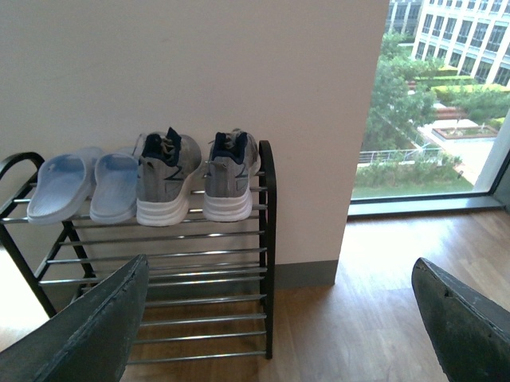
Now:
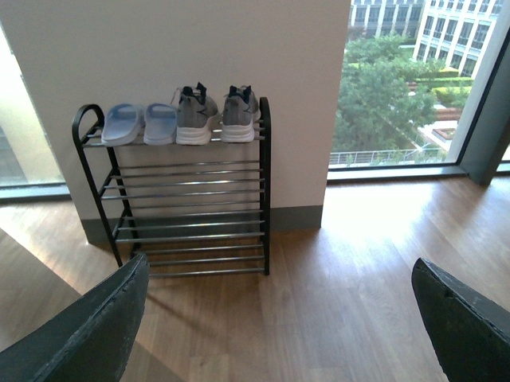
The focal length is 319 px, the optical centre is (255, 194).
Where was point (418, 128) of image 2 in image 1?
[418, 128]
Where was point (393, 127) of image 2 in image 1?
[392, 127]
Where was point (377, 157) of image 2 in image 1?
[377, 158]
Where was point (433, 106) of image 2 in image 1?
[433, 105]
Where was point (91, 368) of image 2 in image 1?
on the gripper
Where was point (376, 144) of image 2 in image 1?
[375, 144]
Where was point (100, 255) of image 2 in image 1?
hidden
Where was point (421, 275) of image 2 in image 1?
on the gripper
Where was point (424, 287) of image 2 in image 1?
on the gripper
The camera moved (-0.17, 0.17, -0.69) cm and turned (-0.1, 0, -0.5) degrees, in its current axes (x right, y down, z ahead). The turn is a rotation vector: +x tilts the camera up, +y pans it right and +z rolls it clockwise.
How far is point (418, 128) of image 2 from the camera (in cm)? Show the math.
In image 1: (418, 128)
Lens distortion: small
Without the rotation = (418, 128) rotated by (0.1, 0, 0.5) degrees = (419, 129)
Disparity in x = 419 - 418 = 1 px, too small to triangulate
Depth by eye ≈ 144.1 cm
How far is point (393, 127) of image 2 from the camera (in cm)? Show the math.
In image 1: (392, 127)
Lens distortion: small
Without the rotation = (392, 127) rotated by (0.1, 0, 0.5) degrees = (393, 128)
Disparity in y = 128 - 127 = 1 px, too small to triangulate
Depth by eye ≈ 142.9 cm
